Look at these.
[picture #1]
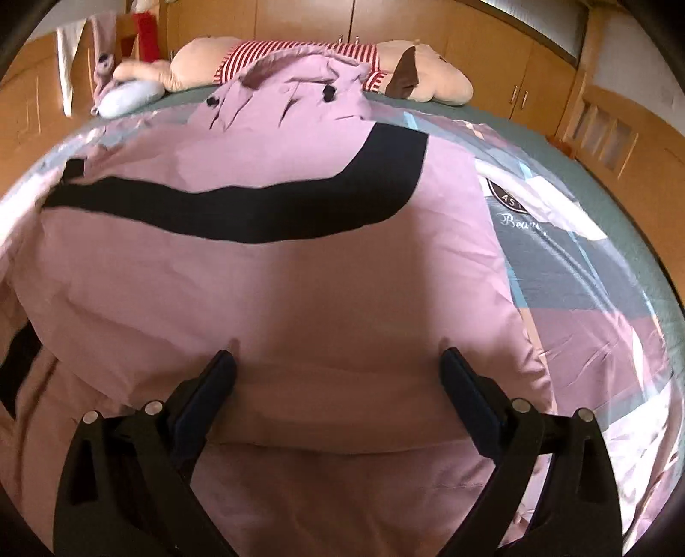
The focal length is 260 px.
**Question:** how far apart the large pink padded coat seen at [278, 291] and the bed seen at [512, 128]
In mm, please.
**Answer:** The distance of the large pink padded coat seen at [278, 291] from the bed seen at [512, 128] is about 1026 mm.

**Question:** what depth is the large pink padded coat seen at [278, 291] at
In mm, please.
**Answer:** The estimated depth of the large pink padded coat seen at [278, 291] from the camera is 122 mm.

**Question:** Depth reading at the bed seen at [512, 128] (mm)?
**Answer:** The bed seen at [512, 128] has a depth from the camera of 684 mm.

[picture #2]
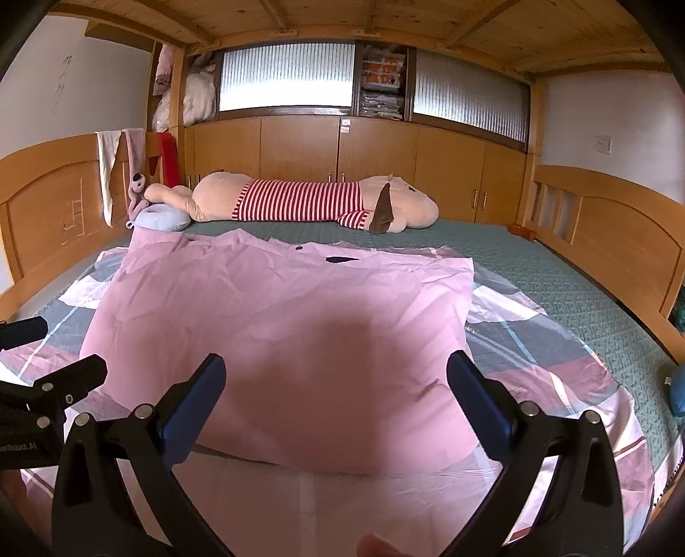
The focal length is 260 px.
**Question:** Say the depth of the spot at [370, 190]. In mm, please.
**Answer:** The distance between the lens and the spot at [370, 190] is 994 mm.

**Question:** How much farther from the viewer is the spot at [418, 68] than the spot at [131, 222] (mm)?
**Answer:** The range offset of the spot at [418, 68] beyond the spot at [131, 222] is 151 mm.

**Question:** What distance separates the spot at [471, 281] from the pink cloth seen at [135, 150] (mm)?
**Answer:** Between the spot at [471, 281] and the pink cloth seen at [135, 150], the distance is 1198 mm.

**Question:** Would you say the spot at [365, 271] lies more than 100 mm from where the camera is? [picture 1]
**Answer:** yes

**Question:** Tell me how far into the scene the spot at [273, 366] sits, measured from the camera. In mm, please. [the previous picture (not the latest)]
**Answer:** Seen from the camera, the spot at [273, 366] lies at a depth of 103 mm.

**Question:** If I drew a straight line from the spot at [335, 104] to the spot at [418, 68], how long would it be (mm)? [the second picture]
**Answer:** In the real scene, the spot at [335, 104] and the spot at [418, 68] are separated by 477 mm, point to point.

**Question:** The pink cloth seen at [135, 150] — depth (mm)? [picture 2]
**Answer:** The range from the camera to the pink cloth seen at [135, 150] is 734 mm.

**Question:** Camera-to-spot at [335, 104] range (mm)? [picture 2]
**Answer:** The distance from the camera to the spot at [335, 104] comes out to 1098 mm.

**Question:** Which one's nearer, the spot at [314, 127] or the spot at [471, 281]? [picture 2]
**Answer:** Looking at the spot at [314, 127] and the spot at [471, 281], the camera sits closer to the spot at [471, 281].

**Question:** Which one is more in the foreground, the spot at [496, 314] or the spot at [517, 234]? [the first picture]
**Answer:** Between the spot at [496, 314] and the spot at [517, 234], the one more in the foreground is the spot at [496, 314].

